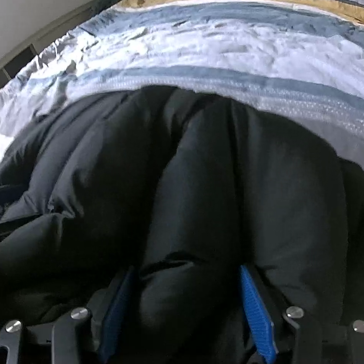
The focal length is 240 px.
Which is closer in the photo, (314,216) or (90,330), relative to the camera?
(90,330)

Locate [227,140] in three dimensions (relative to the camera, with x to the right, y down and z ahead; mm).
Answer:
(26, -24, 134)

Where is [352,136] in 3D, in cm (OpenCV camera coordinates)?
(23.1, -7.0, 25.6)

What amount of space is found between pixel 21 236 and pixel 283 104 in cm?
35.5

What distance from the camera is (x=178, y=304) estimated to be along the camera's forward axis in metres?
0.093

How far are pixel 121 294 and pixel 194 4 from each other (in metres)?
1.084

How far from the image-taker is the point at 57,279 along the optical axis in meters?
0.112

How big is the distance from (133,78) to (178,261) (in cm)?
44.3

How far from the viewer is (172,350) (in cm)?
8.6

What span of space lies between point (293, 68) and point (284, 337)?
1.503 feet

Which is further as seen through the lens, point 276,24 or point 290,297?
point 276,24

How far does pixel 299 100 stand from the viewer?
31.5 centimetres

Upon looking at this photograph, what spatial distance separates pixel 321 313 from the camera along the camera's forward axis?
0.267 ft

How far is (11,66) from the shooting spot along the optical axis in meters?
1.164

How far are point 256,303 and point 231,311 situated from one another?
0.026m

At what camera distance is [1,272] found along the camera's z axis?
3.89 inches

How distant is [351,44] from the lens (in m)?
0.416

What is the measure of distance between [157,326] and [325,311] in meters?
0.078

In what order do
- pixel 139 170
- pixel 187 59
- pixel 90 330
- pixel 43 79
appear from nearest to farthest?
pixel 90 330, pixel 139 170, pixel 187 59, pixel 43 79

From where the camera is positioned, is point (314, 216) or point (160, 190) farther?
point (160, 190)

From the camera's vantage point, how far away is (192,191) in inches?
4.61

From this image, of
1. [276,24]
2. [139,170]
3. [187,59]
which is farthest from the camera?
[276,24]

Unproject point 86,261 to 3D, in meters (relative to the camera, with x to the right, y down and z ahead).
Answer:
(-0.053, 0.043, 0.117)
